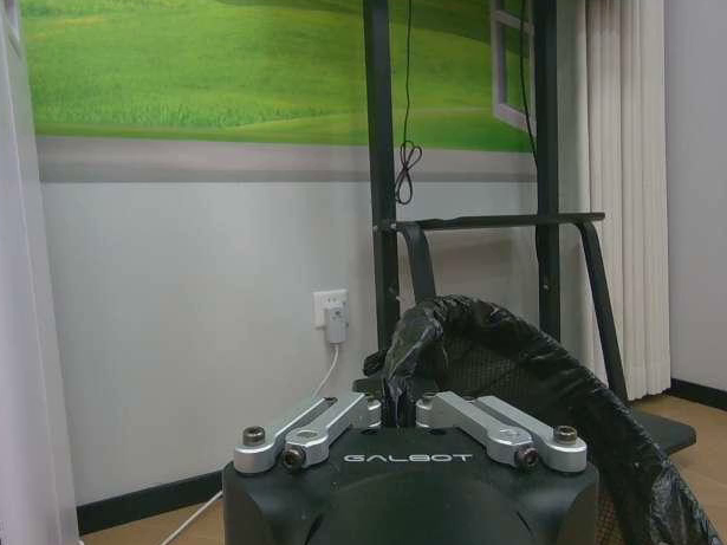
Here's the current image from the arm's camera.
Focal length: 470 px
**Question:** Estimate, in the real 3D scene, the distance from point <177, 278> to point <291, 78>. Report lengths in cm.
**Answer:** 50.5 centimeters.

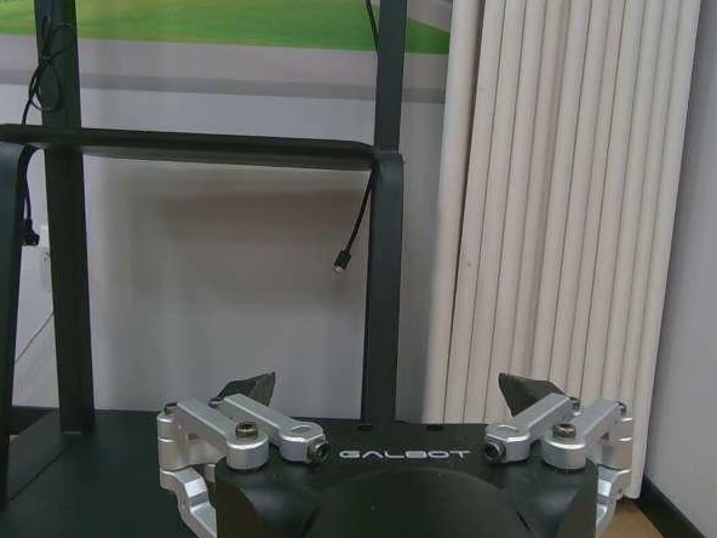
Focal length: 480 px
**Question:** Estimate, in the real 3D scene, the distance from point <307, 75> to the curtain near <566, 196>. Report lengths in cm.
**Answer:** 49.6 centimeters.

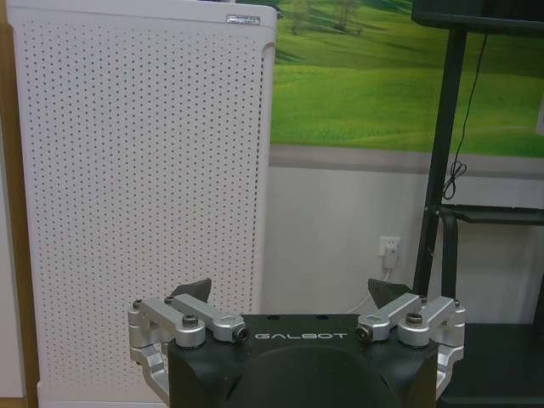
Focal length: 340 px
**Question:** Estimate, in the real 3D scene, the distance from point <382, 47> to point <498, 123>. Report lengths in cm.
**Answer:** 53.9 centimeters.

